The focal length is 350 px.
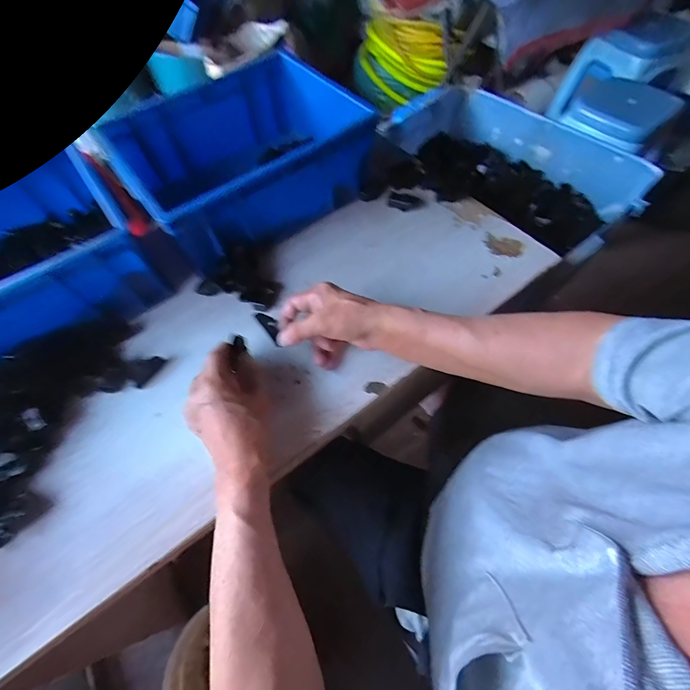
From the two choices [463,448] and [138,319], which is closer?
[138,319]

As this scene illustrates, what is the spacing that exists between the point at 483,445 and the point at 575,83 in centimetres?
166.1

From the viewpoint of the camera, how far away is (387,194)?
0.574 m

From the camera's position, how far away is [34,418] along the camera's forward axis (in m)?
0.391

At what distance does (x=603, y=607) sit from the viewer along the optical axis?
7.58 inches

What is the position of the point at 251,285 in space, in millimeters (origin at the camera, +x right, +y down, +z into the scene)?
(-133, -85, 494)

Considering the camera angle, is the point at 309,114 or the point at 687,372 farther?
the point at 309,114

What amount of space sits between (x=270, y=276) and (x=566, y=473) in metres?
0.426

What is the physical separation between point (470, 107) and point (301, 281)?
67.0 cm

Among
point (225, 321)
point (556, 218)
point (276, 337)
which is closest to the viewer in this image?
point (276, 337)

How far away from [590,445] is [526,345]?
0.322 feet

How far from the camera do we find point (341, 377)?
0.440m

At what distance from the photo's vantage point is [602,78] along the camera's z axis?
49.97 inches

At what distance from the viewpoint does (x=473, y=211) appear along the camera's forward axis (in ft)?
1.826

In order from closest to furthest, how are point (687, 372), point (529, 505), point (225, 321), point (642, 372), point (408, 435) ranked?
point (687, 372), point (642, 372), point (529, 505), point (225, 321), point (408, 435)

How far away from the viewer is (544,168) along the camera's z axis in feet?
2.650

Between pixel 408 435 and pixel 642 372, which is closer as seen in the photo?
pixel 642 372

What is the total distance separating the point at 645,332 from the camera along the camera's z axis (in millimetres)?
283

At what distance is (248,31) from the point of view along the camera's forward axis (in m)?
1.209

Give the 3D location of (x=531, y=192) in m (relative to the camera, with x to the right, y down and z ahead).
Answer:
(0.423, -0.346, 0.781)

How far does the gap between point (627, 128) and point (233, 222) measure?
142.0 cm

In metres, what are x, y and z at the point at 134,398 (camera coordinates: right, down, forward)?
(-0.263, 0.066, 0.432)

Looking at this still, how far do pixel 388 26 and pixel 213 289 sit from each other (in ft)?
5.206
